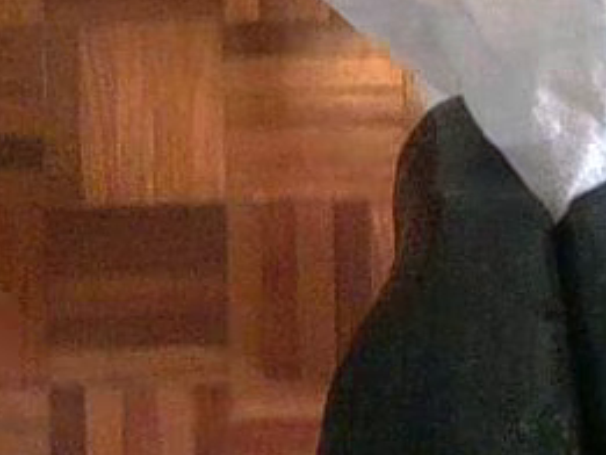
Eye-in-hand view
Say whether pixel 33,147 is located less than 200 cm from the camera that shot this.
yes
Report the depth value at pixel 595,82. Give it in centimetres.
approximately 6.6 cm
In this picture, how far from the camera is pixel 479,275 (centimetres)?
approximately 6.3 cm
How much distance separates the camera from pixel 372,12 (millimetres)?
approximately 81 mm
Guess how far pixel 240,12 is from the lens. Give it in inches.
approximately 26.9 in
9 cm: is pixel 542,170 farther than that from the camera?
no
